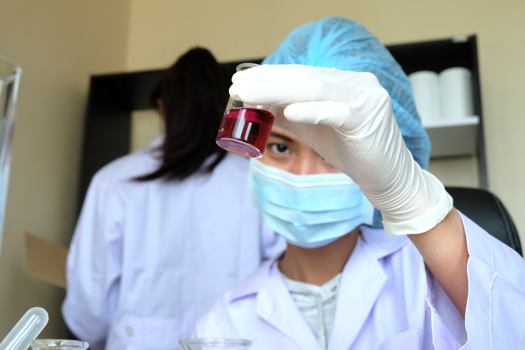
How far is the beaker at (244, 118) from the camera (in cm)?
47.6
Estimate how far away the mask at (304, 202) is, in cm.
82.0
